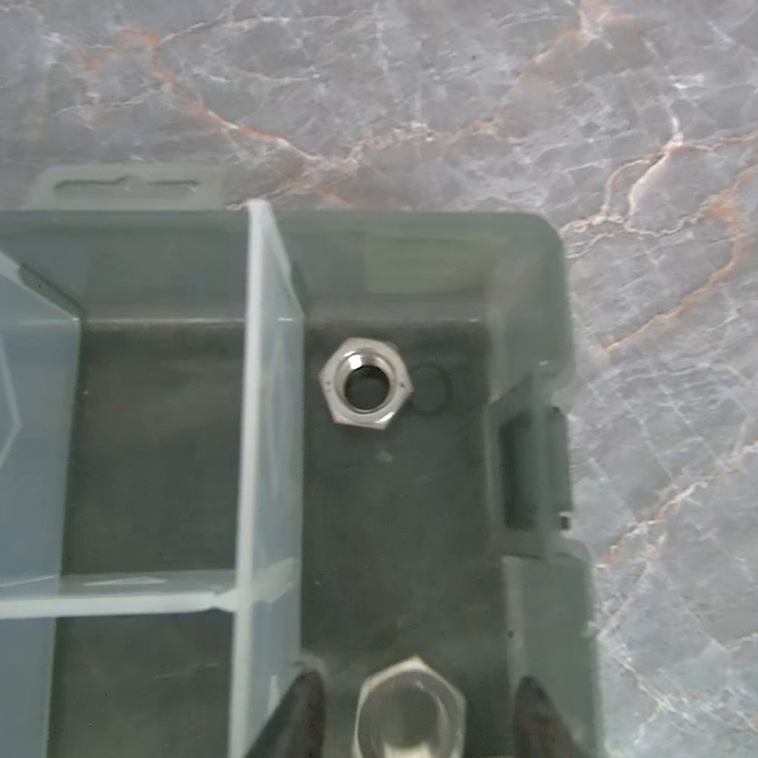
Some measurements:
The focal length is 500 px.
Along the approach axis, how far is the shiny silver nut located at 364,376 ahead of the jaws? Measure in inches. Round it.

About 3 in

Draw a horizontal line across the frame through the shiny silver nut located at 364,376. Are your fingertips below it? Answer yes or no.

Yes

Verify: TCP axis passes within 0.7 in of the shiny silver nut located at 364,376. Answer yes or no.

No

